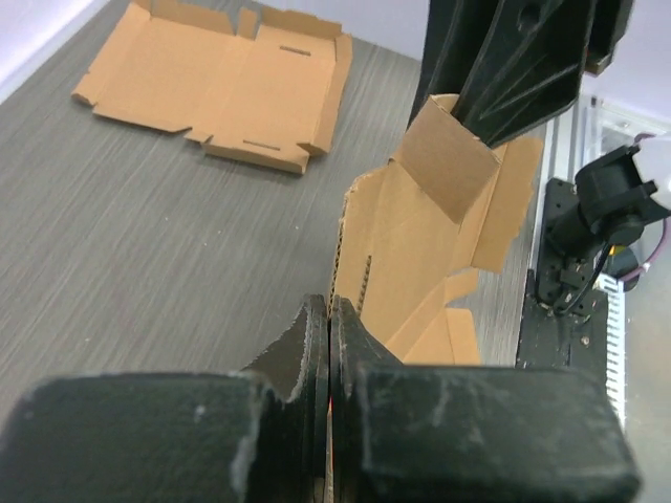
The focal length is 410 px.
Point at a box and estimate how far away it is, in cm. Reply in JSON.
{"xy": [255, 94], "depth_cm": 58.0}
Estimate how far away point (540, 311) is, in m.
0.49
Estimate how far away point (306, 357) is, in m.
0.09
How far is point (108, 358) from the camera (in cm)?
40.4
